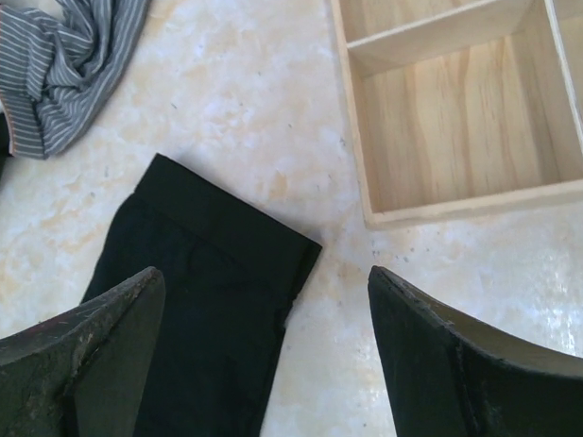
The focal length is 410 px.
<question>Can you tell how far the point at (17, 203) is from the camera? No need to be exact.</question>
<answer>approx. 41 cm</answer>
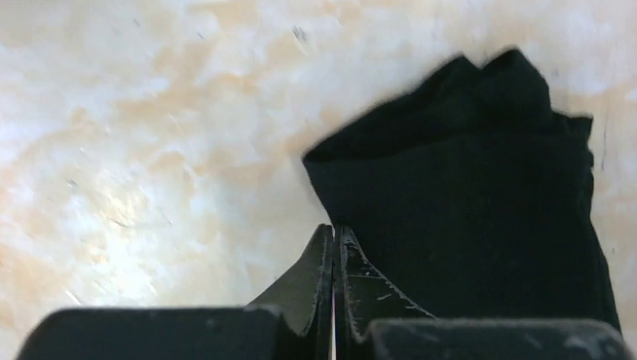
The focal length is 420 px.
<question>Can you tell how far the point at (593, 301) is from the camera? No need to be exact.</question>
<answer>approx. 16 cm</answer>
